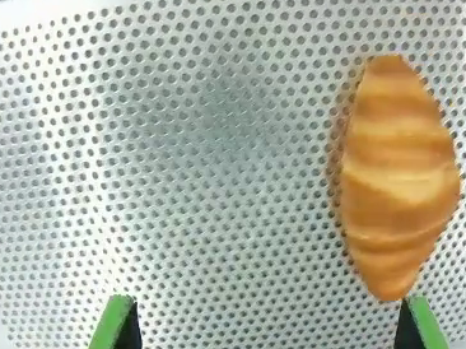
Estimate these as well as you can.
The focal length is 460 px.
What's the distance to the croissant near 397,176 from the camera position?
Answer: About 225 mm.
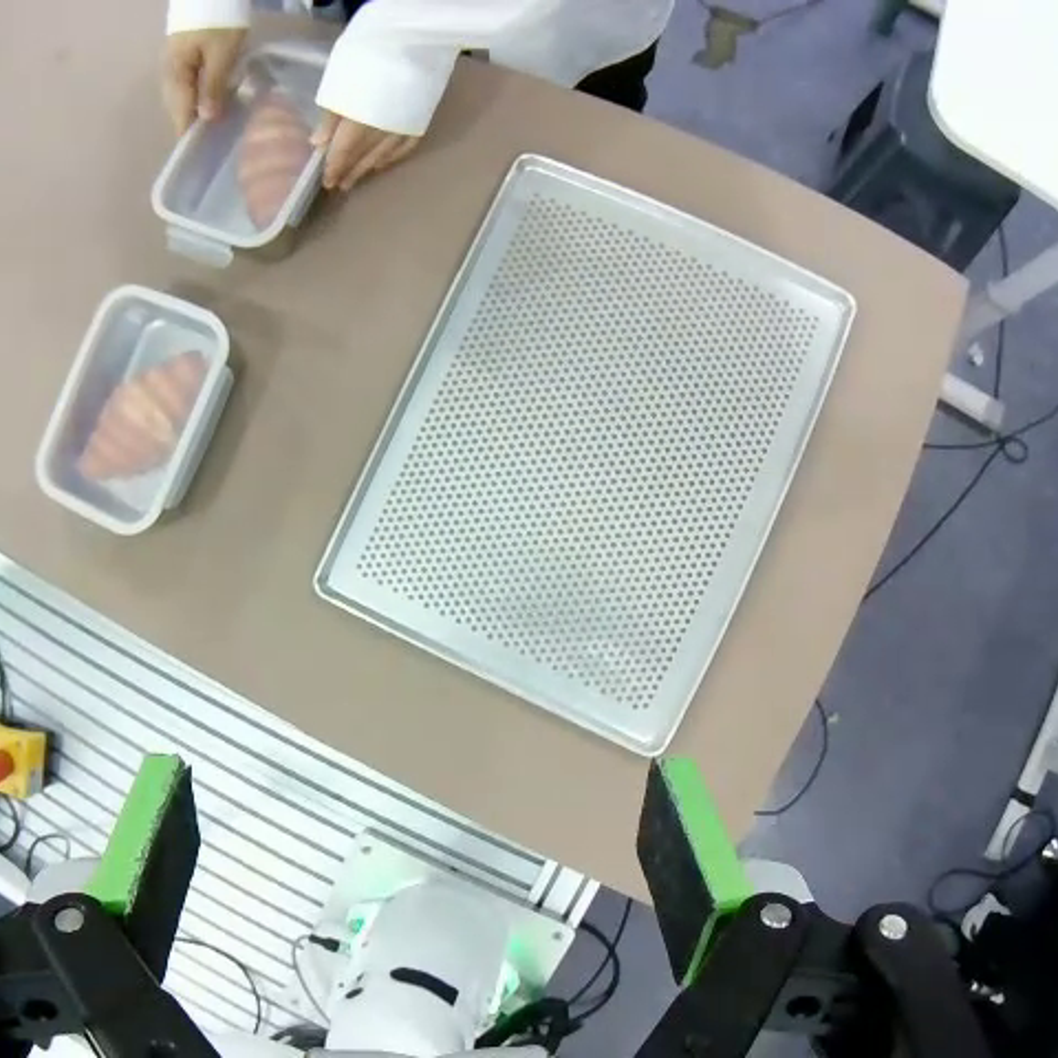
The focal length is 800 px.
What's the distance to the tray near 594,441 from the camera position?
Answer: About 608 mm.
